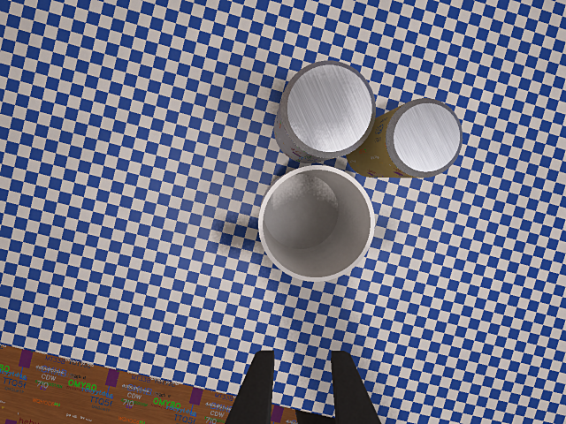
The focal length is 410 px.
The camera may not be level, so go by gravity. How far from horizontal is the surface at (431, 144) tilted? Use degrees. 0
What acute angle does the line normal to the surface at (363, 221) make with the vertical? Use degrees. 89
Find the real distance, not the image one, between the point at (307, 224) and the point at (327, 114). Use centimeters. 14.7
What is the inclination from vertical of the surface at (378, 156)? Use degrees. 0
